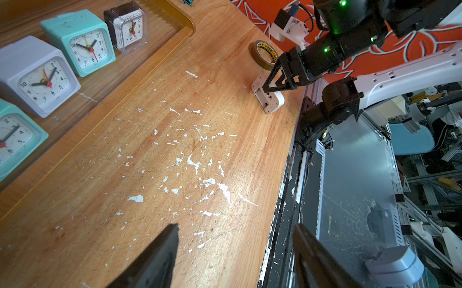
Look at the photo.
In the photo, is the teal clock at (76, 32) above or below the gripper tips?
Above
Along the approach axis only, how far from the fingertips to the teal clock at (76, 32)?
169 mm
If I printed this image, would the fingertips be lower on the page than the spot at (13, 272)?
No
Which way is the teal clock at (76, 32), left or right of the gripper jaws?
Left
